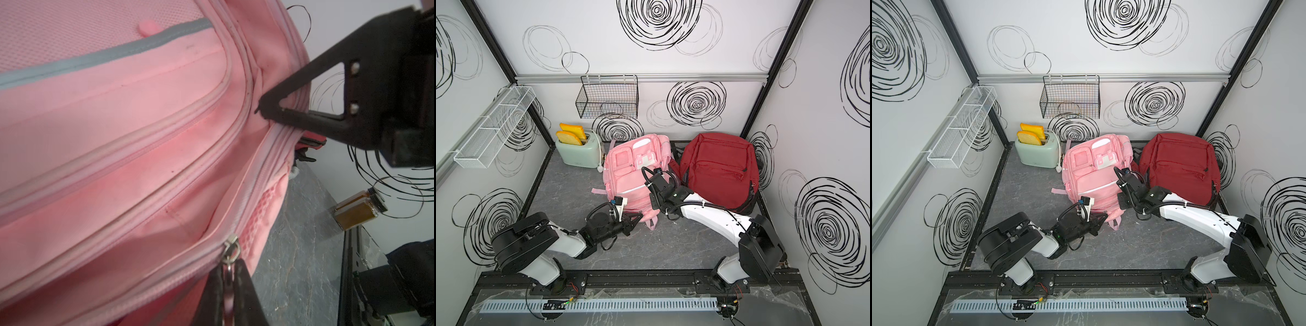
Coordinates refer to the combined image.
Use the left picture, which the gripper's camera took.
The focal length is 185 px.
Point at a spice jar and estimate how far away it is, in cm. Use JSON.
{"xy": [360, 213], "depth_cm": 43.5}
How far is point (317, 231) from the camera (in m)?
0.375
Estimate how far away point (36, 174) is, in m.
0.077
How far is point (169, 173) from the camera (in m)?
0.109
